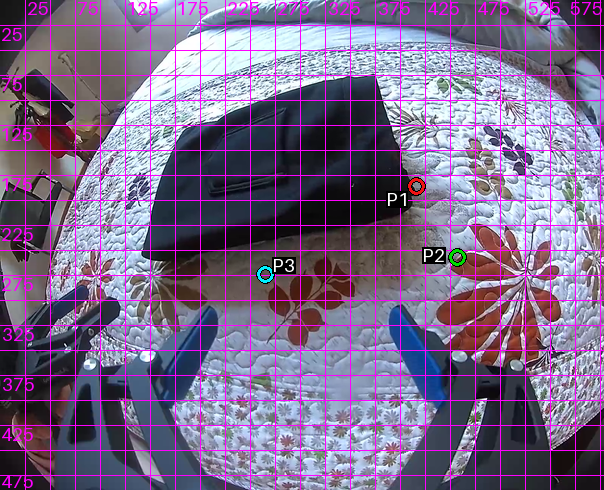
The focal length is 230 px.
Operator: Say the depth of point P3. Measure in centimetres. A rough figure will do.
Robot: 23 centimetres
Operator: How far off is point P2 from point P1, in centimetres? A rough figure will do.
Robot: 8 centimetres
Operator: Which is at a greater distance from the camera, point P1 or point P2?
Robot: point P1
